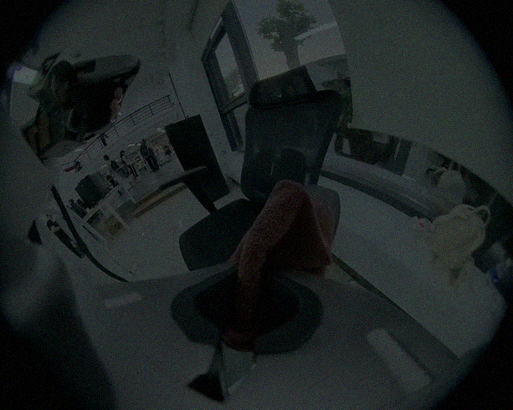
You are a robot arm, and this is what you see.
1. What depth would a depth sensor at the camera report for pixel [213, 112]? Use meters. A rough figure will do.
1.5
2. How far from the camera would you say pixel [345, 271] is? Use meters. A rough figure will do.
0.6
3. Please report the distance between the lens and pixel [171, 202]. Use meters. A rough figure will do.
2.0
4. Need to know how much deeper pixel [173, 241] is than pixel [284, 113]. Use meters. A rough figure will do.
0.7
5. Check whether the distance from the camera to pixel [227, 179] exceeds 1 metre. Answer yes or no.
yes
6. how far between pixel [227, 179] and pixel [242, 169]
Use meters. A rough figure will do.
1.3
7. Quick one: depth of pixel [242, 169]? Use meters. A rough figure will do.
0.7
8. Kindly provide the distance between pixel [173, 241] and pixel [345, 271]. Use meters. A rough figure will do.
1.7
